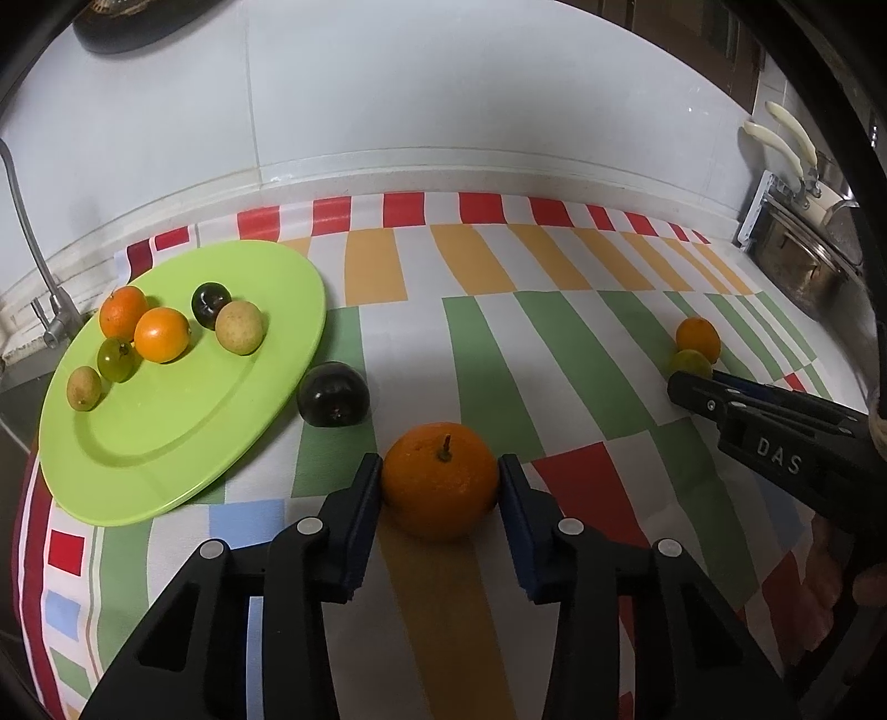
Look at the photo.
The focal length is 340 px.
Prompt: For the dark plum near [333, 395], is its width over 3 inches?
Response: no

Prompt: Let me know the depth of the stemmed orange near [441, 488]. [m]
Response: Relative to the camera, the stemmed orange near [441, 488] sits at a depth of 0.092 metres.

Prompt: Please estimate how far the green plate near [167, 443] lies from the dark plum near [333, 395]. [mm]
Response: A string stretched from the green plate near [167, 443] to the dark plum near [333, 395] would measure 91 millimetres.

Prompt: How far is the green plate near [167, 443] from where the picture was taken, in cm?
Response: The green plate near [167, 443] sits 12.0 centimetres from the camera.

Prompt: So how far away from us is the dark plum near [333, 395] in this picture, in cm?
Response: In this image, the depth of the dark plum near [333, 395] is roughly 12.8 centimetres.

